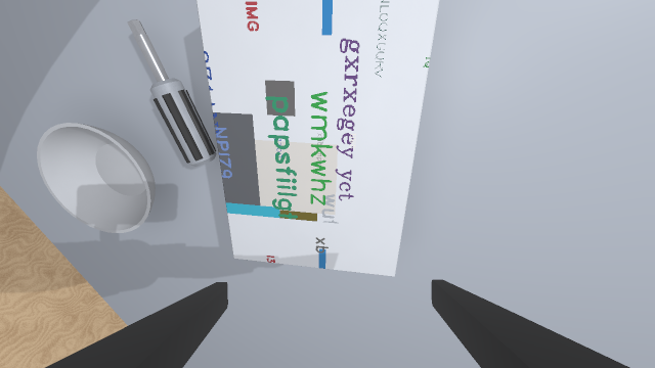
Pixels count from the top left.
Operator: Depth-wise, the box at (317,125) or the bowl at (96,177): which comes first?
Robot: The box.
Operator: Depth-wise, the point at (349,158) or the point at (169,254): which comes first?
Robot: The point at (349,158).
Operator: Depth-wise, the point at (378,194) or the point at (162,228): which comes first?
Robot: The point at (378,194).
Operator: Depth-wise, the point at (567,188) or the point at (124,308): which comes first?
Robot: The point at (567,188).
